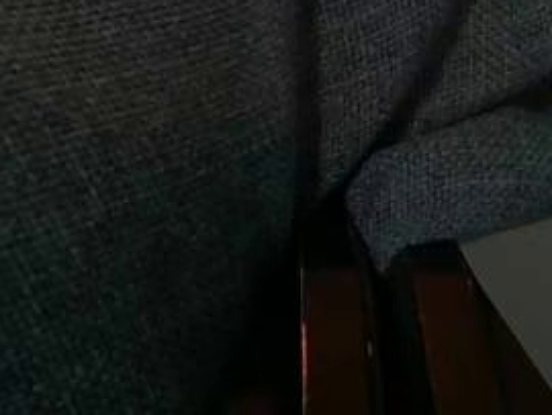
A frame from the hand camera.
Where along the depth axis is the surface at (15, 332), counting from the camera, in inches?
It's 2.5 inches away.

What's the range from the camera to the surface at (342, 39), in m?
About 0.086 metres from the camera.

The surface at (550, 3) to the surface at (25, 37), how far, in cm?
The distance is about 6.4 centimetres.

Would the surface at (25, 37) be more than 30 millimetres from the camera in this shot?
yep

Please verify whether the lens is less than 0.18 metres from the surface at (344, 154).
yep

